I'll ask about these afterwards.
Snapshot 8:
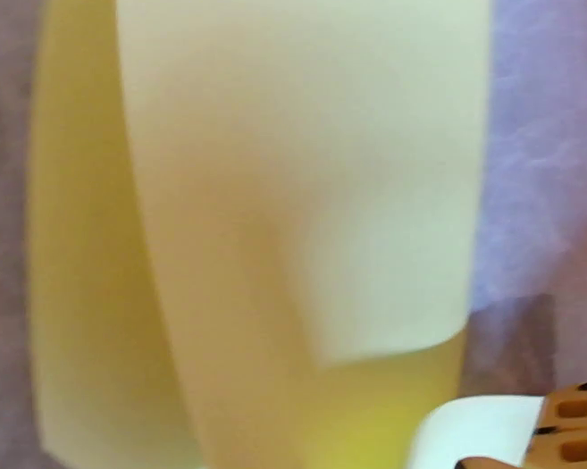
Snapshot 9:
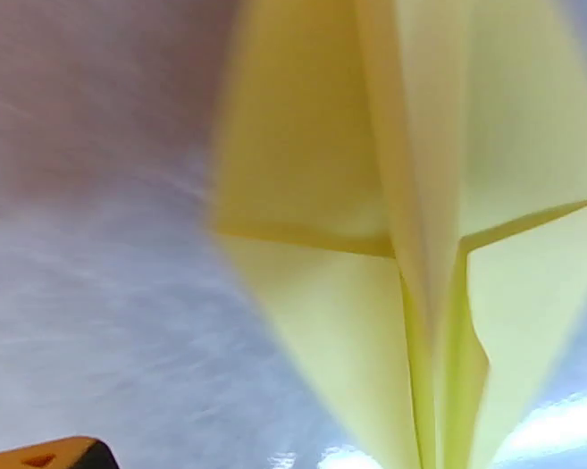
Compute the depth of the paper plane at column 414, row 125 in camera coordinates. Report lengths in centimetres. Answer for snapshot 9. 15.7 cm
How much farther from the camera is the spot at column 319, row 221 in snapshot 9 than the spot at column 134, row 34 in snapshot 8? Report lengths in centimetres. 7.6 cm
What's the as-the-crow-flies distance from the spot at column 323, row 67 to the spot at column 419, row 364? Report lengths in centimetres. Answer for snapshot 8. 6.9 cm
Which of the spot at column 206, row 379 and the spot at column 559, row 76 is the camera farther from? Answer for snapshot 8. The spot at column 559, row 76
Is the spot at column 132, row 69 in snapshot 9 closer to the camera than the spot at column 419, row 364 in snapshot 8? No
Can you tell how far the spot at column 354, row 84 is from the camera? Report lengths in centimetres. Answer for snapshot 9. 15.7 cm
